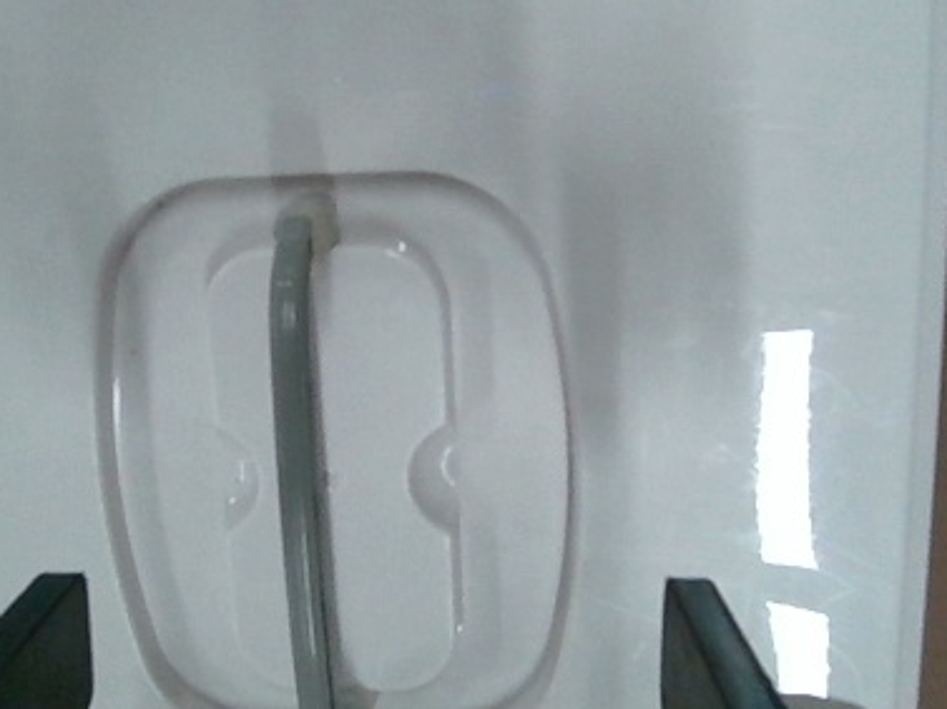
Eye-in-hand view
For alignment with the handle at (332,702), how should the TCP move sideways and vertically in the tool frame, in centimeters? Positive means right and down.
-1.2, 3.5
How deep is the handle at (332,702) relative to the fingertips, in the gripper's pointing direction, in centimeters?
3.9
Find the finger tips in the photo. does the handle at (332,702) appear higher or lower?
lower
